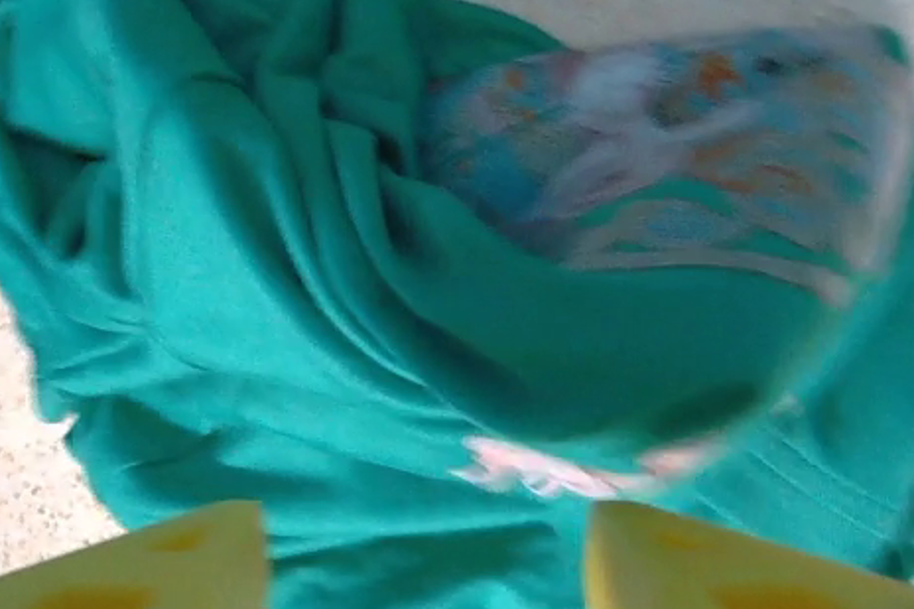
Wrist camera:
the cloth @ x=138, y=85 lateral offset from jaws:
5.6 centimeters to the left
Tool tip up/down in camera frame to the cloth @ x=138, y=85:
Up
the cloth @ x=138, y=85 camera range:
15.0 centimeters
